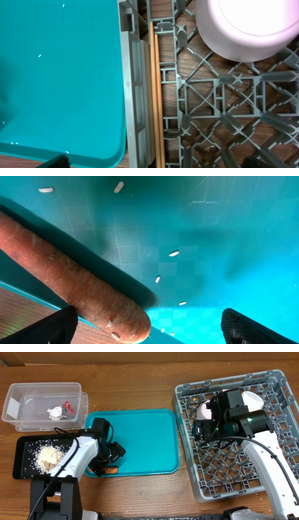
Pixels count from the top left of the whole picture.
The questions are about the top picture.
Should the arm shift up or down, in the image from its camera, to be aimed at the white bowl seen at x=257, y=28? Up from the camera's view.
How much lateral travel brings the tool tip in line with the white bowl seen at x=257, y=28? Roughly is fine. Roughly 9 centimeters right.
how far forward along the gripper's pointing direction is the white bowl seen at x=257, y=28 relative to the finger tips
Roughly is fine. 10 centimeters ahead.
